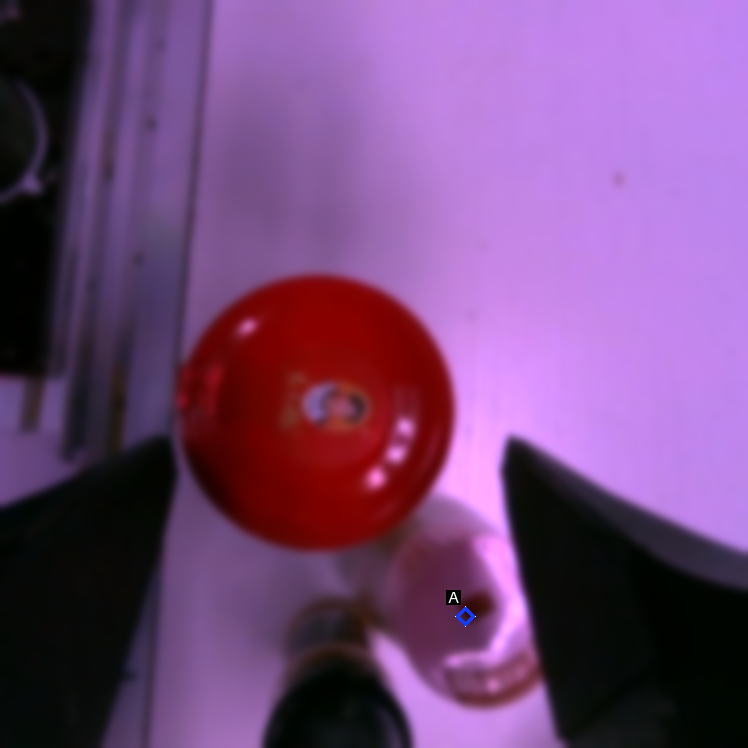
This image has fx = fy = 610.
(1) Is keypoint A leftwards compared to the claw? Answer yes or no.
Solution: no
